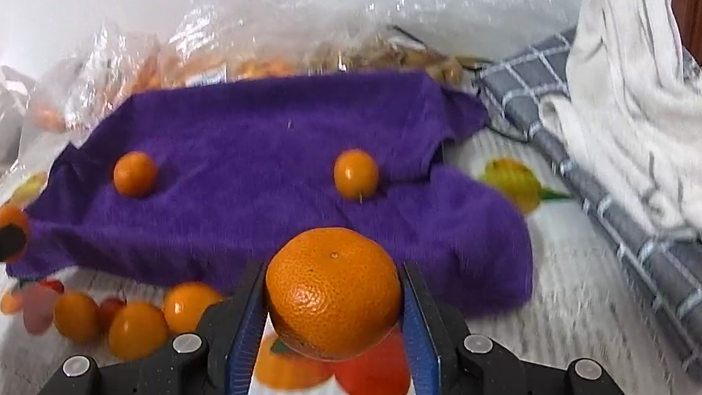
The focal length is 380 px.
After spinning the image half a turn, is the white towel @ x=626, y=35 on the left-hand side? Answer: Yes
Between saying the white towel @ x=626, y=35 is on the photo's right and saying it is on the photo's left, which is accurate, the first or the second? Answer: The first
